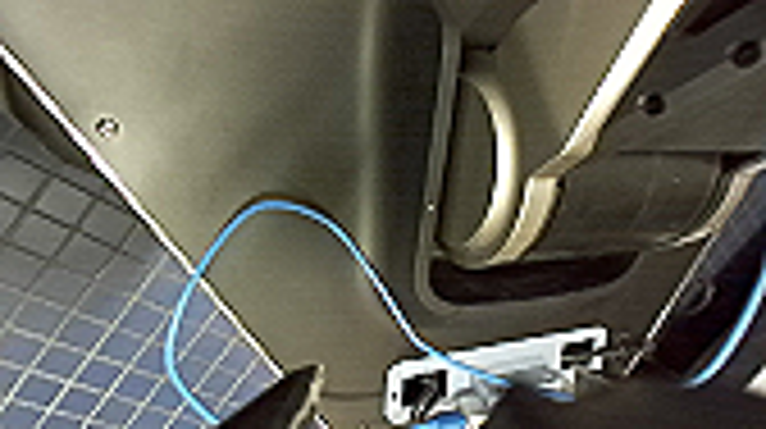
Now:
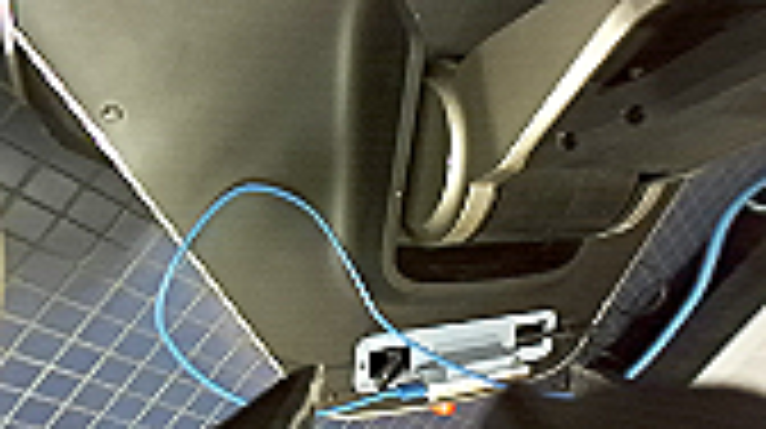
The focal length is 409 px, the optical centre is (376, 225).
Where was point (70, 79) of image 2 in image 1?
[59, 95]
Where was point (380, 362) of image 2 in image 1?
[415, 390]
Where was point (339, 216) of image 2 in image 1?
[367, 233]
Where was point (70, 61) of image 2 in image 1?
[57, 73]
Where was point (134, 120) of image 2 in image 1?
[131, 136]
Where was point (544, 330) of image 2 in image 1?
[593, 349]
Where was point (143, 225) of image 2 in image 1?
hidden
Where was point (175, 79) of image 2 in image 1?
[176, 86]
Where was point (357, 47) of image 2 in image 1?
[383, 40]
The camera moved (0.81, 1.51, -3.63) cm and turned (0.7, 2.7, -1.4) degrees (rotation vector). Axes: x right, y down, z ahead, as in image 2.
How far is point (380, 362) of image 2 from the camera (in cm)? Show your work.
Same point in image 1: (415, 390)
Lens distortion: small
With the camera's turn undone = (415, 390) rotated by (-0.7, -2.7, 1.4) degrees = (392, 396)
Disparity in y = 396 - 362 = 34 px
Pixels from centre = 396 - 225 = 171 px
Depth = (focal length * move down - pixels from centre * move ahead) / disparity = (409 * 1.51 - 171 * (-3.63)) / 34 = (617.59 - (-620.73)) / 34 = 1238.32 / 34 = 36.4 cm
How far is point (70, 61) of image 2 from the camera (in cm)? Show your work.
Same point in image 1: (57, 73)
Lens distortion: small
With the camera's turn undone = (57, 73) rotated by (-0.7, -2.7, 1.4) degrees = (30, 65)
Disparity in x = 30 - 70 = -40 px
Pixels from centre = 30 - 376 = -346 px
Depth = (focal length * move right - pixels from centre * move ahead) / disparity = (409 * 0.81 - (-346) * (-3.63)) / (-40) = (331.29 - 1255.98) / (-40) = -924.69 / (-40) = 23.1 cm
